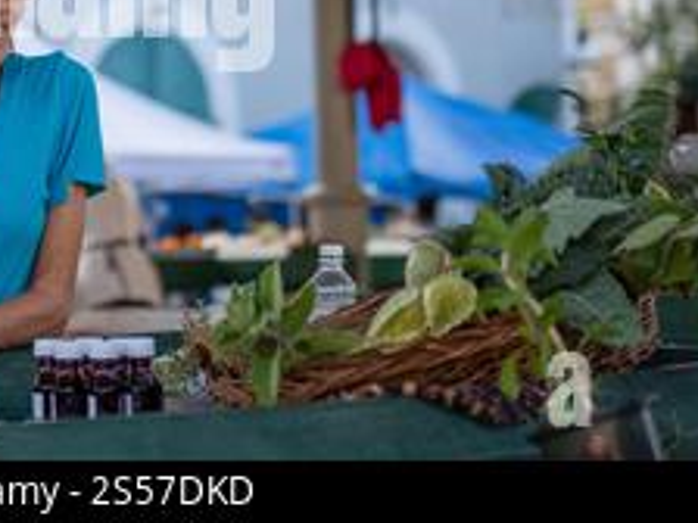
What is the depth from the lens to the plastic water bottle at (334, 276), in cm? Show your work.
Edges: (325, 243), (328, 316)
Actual span across the line of sight ≈ 12.8 cm
Apparent span = √((328 - 325)² + (316 - 243)²) = 73 px
Focal length ≈ 2230 px
Distance from the camera = focal length × actual span / apparent span = 2230 × 12.8 / 73 = 391.0 cm
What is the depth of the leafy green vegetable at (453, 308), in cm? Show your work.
Edges: (443, 273), (443, 334)
Actual span across the line of sight ≈ 8.2 cm
Apparent span = 334 - 273 = 61 px
Distance from the camera = focal length × actual span / apparent span = 2230 × 8.2 / 61 = 299.8 cm
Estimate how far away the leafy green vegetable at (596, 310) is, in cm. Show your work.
Edges: (595, 273), (631, 346)
Actual span across the line of sight ≈ 11.3 cm
Apparent span = √((631 - 595)² + (346 - 273)²) = 81 px
Distance from the camera = focal length × actual span / apparent span = 2230 × 11.3 / 81 = 311.1 cm
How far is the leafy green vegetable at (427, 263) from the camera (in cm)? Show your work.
Edges: (405, 263), (452, 263)
Actual span across the line of sight ≈ 6.5 cm
Apparent span = 452 - 405 = 47 px
Distance from the camera = focal length × actual span / apparent span = 2230 × 6.5 / 47 = 308.4 cm
